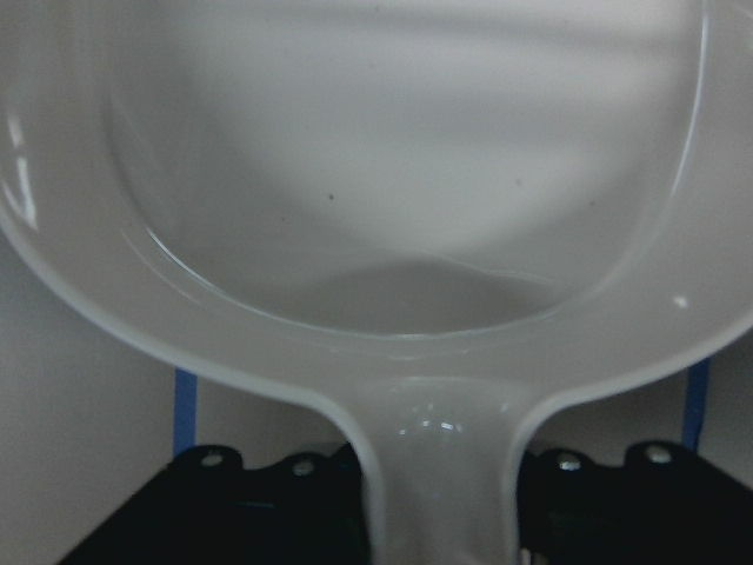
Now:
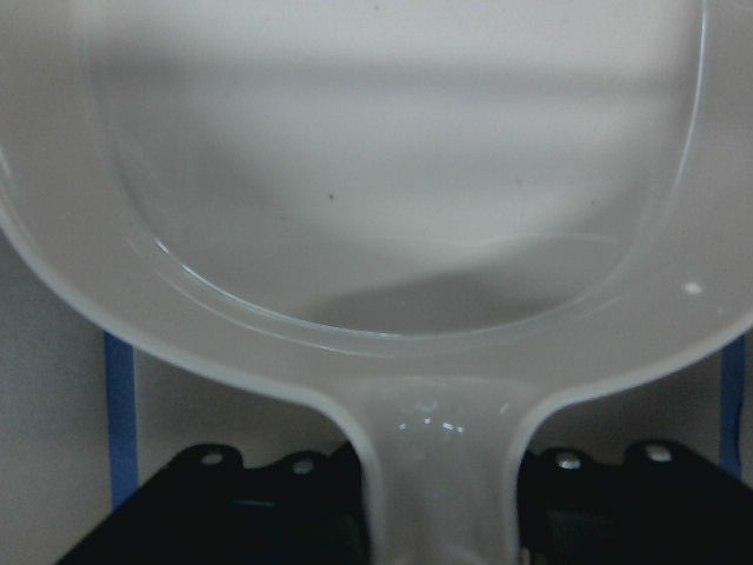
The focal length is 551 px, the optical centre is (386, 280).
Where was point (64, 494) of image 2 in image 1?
[115, 409]
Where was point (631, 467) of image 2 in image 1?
on the gripper
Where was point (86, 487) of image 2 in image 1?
[133, 405]
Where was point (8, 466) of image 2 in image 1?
[75, 382]
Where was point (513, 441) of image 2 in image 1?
moved
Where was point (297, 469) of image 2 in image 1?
on the gripper
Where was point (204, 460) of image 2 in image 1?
on the gripper
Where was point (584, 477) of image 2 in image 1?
on the gripper
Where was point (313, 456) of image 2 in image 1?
on the gripper
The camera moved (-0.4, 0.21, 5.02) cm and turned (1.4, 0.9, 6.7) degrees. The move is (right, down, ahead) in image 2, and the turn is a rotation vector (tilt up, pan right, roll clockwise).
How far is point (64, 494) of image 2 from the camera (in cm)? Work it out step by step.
Same point in image 1: (115, 409)
Lens distortion: small
Without the rotation = (115, 409) rotated by (-1.4, -0.9, -6.7) degrees = (120, 456)
Shift in x = 120 − 64 = 56 px
Pixels from centre = 120 − 386 = -266 px
Depth = (focal length × move right − pixels from centre × move ahead) / shift = (551 × (-0.4) − (-266) × 5.02) / 56 = (-220.4 − (-1335.32)) / 56 = 1114.92 / 56 = 19.9 cm
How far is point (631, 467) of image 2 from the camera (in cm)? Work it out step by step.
Same point in image 1: it moves with the camera, so can't triangulate
Depth by eye ≈ 10.4 cm
